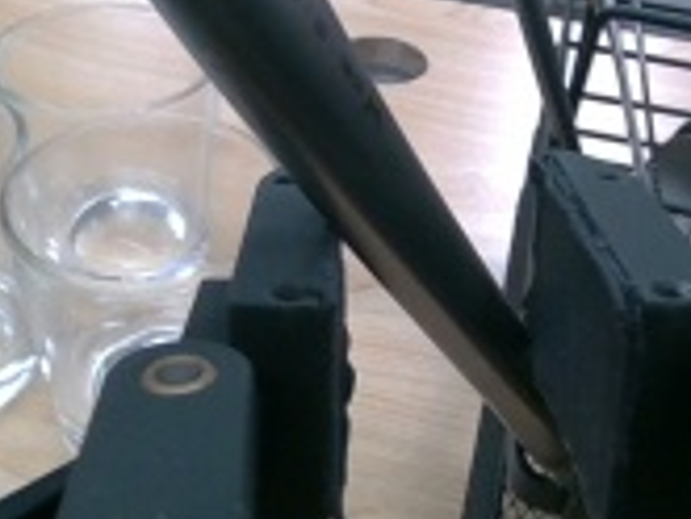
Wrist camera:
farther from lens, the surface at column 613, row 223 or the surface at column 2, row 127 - the surface at column 2, row 127
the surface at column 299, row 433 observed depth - 3.1 in
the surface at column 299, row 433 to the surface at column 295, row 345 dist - 0.3 in
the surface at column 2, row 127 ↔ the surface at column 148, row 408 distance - 8.9 in
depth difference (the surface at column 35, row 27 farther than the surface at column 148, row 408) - 9.2 in
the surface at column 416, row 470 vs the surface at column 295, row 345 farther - the surface at column 416, row 470
